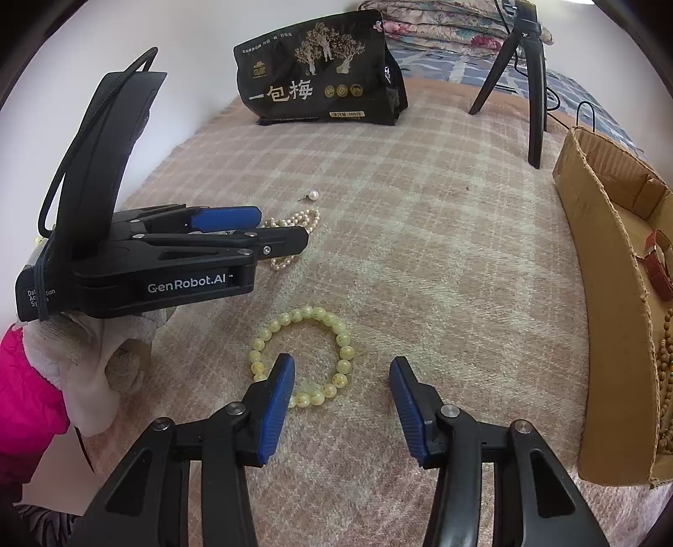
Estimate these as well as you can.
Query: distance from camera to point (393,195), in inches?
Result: Roughly 7.5 in from the viewpoint.
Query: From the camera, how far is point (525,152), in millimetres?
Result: Maybe 199 mm.
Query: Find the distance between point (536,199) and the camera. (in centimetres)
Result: It's about 16.2 cm away.
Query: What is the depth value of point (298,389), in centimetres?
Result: Point (298,389) sits about 13.3 cm away.
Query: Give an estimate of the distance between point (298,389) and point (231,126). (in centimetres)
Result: That's roughly 45.7 cm.
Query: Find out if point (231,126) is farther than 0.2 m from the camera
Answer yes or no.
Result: yes
